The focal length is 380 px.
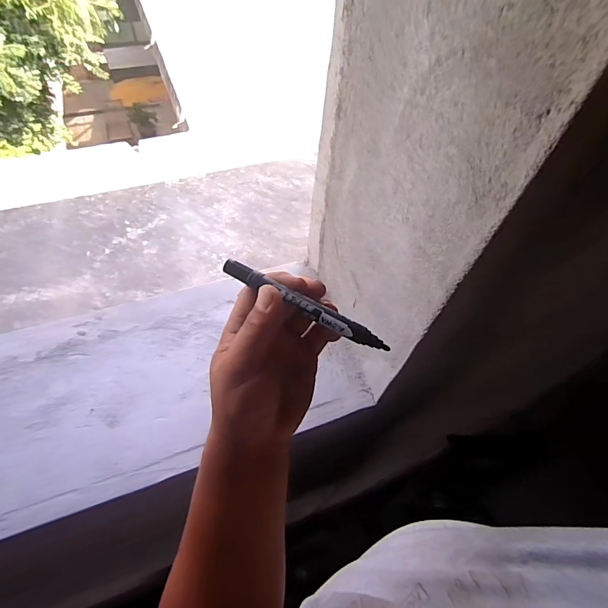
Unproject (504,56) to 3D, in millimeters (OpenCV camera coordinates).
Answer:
(152, -188, 291)

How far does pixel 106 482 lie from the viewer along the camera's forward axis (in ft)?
2.016

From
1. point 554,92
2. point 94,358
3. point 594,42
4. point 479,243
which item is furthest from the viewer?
point 94,358

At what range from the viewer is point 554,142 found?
0.900 feet

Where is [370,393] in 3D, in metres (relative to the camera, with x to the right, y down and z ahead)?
(0.128, 0.172, 0.737)

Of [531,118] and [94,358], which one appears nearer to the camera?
[531,118]

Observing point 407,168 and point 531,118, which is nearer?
point 531,118

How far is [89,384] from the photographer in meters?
0.711

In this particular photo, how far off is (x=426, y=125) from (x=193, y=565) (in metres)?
0.461

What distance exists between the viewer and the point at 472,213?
0.364 metres

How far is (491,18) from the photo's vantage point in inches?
11.53

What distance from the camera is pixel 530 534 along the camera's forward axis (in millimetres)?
339

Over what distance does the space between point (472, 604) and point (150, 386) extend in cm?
59.1

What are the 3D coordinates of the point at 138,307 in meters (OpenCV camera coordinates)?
(-0.355, 0.008, 0.822)

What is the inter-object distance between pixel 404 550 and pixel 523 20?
0.511 m

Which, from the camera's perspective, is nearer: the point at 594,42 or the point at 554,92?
the point at 594,42

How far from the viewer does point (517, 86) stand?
0.288m

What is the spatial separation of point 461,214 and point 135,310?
68.1cm

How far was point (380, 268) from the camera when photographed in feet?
1.902

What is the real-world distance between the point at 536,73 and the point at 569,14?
3.6 centimetres

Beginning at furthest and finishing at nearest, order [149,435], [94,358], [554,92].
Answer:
[94,358], [149,435], [554,92]

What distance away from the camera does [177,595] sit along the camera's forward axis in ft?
1.066

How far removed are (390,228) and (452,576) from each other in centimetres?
38.9
